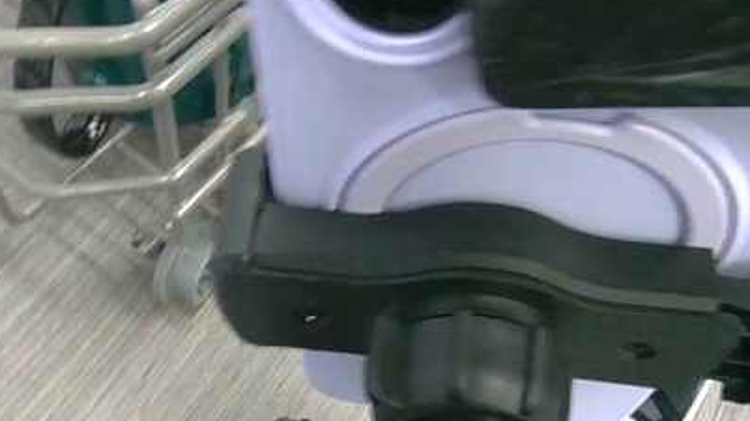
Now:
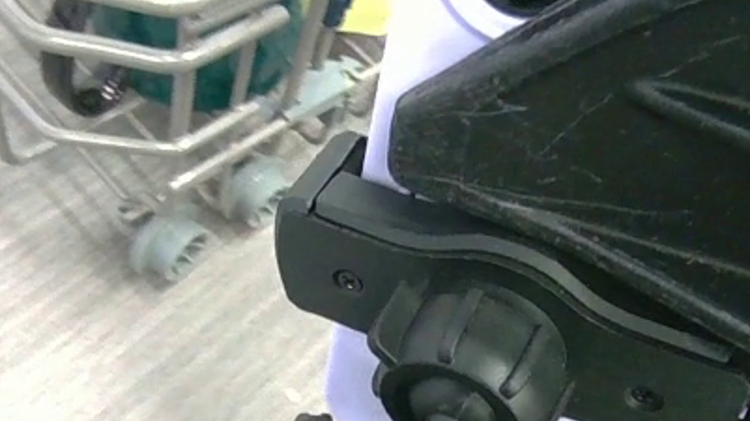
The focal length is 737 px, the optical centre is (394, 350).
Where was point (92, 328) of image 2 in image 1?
[133, 367]
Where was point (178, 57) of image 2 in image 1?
[151, 88]
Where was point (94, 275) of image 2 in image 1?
[123, 314]
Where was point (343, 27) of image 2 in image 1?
hidden
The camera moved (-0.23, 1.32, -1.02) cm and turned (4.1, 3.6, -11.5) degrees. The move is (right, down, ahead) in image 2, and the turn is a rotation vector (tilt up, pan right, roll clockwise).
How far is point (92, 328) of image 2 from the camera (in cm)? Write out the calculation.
In image 1: (133, 367)
Lens distortion: small
Corrected for the turn = (133, 367) rotated by (-4.1, -3.6, 11.5) degrees = (76, 362)
Parallax in y = 362 − 328 = 34 px
Pixels from centre = 362 − 350 = 12 px
Depth = (focal length × move down − pixels from centre × move ahead) ÷ parallax = (737 × 1.32 − 12 × (-1.02)) ÷ 34 = (972.84 − (-12.24)) ÷ 34 = 985.08 ÷ 34 = 29.0 cm
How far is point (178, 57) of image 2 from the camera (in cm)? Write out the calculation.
In image 1: (151, 88)
Lens distortion: small
Corrected for the turn = (151, 88) rotated by (-4.1, -3.6, 11.5) degrees = (158, 94)
Parallax in y = 94 − 57 = 37 px
Pixels from centre = 94 − 350 = -256 px
Depth = (focal length × move down − pixels from centre × move ahead) ÷ parallax = (737 × 1.32 − (-256) × (-1.02)) ÷ 37 = (972.84 − 261.12) ÷ 37 = 711.72 ÷ 37 = 19.2 cm
